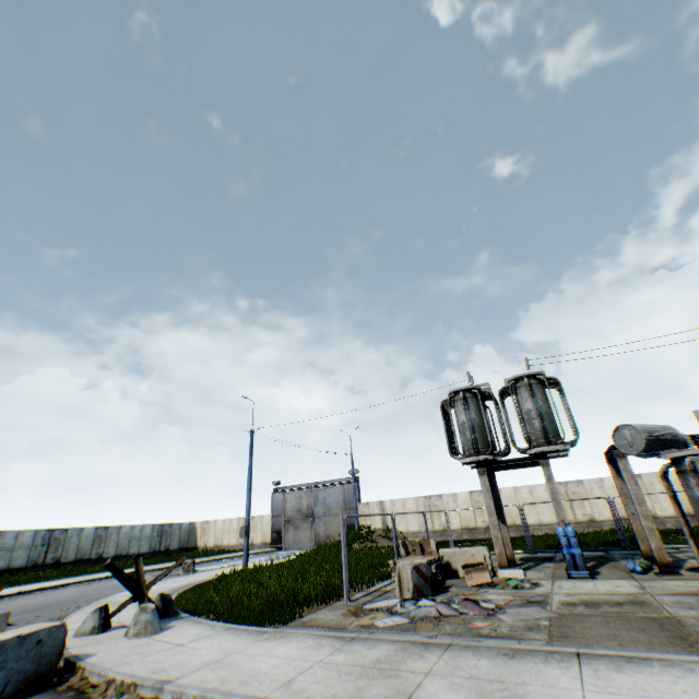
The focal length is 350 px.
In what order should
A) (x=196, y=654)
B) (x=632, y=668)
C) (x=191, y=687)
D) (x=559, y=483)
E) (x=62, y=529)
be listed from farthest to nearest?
(x=62, y=529) > (x=559, y=483) > (x=196, y=654) > (x=191, y=687) > (x=632, y=668)

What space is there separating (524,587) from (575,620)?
358 centimetres

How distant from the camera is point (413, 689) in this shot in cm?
454

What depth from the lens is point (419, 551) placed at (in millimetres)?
11961

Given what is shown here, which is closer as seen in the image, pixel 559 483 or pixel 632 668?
pixel 632 668

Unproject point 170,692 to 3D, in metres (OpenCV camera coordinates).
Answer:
(-2.66, 5.12, 5.21)

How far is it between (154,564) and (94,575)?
226 inches

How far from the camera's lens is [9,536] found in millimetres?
29031

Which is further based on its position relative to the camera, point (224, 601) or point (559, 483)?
point (559, 483)

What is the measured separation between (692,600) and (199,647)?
10.3m

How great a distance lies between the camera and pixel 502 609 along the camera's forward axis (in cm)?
781

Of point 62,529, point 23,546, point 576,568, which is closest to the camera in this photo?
point 576,568

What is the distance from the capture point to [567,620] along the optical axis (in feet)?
22.1

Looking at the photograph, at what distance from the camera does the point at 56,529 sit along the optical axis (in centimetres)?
3183

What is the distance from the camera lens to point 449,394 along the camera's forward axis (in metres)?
14.9

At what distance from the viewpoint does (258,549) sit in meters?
37.1

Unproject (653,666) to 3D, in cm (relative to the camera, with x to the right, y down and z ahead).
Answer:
(403, 421, 463)

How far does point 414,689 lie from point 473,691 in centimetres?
74

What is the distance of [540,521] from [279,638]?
89.0ft

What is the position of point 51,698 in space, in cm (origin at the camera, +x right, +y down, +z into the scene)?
(-482, 565, 566)

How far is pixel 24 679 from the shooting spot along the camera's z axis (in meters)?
6.09

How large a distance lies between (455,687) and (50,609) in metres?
16.6
